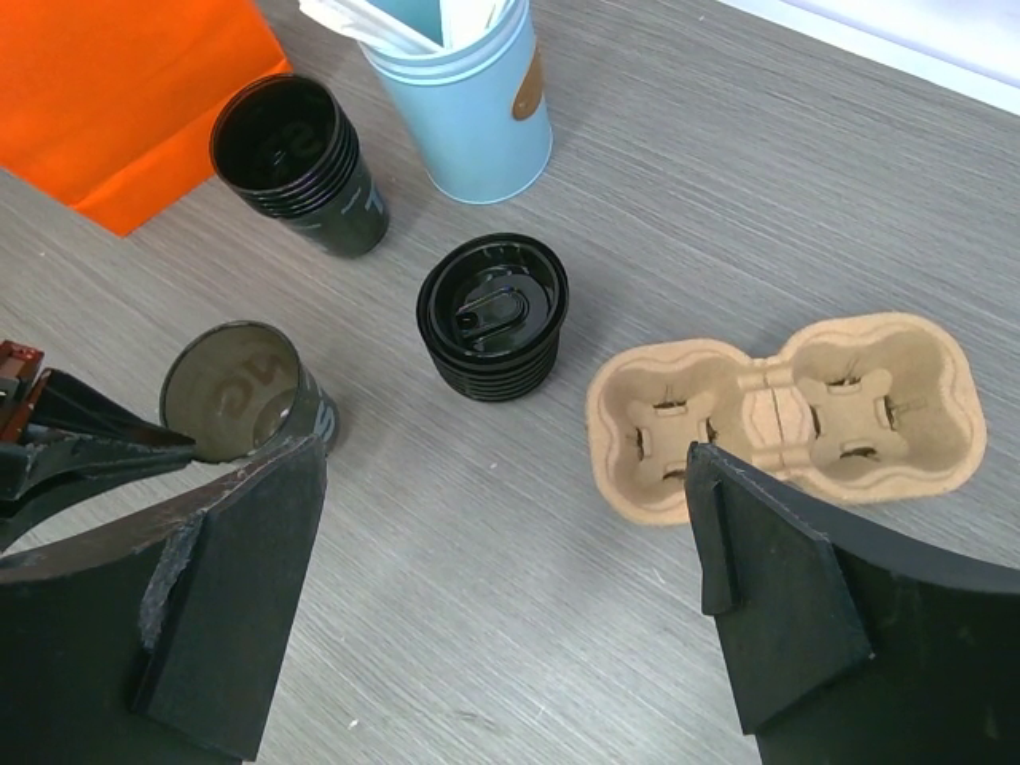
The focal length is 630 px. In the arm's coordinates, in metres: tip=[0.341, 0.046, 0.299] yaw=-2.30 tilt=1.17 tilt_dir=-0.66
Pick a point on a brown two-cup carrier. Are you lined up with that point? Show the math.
Brown two-cup carrier: at (781, 415)
Spot straight below the gripper: (570, 529)
Offset right in the image ≈ 0.124 m
Offset up in the image ≈ 0.059 m
Image right, in the arm's axes = (cos(yaw), sin(yaw)) = (cos(-2.30), sin(-2.30)) = (-0.666, -0.746)
Image up, in the arm's axes = (-sin(yaw), cos(yaw)) = (0.746, -0.666)
Move = offset right × image right + offset up × image up = 0.124 × (-0.666, -0.746) + 0.059 × (0.746, -0.666) = (-0.039, -0.132) m
Target = tip + move = (0.341, 0.046) + (-0.039, -0.132) = (0.302, -0.086) m
Distance to move = √((-0.039)² + (-0.132)²) = 0.138 m
Lined up (within 0.02 m)? 0.138 ≥ 0.02, so no
